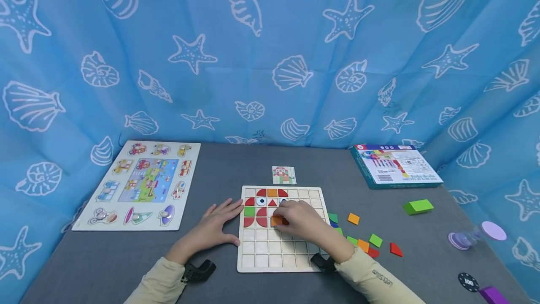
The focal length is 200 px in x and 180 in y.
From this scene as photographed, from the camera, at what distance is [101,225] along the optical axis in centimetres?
45.6

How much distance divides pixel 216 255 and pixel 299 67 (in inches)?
19.87

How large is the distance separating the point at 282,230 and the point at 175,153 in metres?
0.41

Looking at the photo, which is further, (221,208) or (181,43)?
(221,208)

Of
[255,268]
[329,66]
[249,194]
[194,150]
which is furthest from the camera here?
[194,150]

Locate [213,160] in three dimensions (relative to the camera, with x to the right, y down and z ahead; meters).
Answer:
(-0.164, 0.034, 0.618)

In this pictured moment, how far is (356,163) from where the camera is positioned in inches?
25.62

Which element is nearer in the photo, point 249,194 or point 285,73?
point 285,73

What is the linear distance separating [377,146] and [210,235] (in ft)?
1.98

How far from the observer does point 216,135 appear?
25.88 inches

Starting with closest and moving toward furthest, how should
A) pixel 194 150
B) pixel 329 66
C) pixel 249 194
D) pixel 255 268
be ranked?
pixel 255 268 → pixel 329 66 → pixel 249 194 → pixel 194 150

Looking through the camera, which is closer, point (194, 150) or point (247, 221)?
point (247, 221)

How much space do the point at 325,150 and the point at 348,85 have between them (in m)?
0.26

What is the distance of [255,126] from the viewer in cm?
63.1

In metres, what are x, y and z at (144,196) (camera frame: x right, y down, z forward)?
(-0.312, 0.130, 0.512)

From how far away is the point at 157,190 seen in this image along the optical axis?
1.726 ft

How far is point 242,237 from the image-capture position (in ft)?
1.50

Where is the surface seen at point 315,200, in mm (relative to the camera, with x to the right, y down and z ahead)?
(133, 147, 539)

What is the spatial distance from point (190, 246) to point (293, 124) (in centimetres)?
43.7

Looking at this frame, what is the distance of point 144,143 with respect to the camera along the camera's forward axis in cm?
63.2

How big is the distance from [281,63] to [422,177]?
54.6 centimetres

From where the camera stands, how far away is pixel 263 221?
1.602 feet

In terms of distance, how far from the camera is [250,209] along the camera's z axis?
506mm
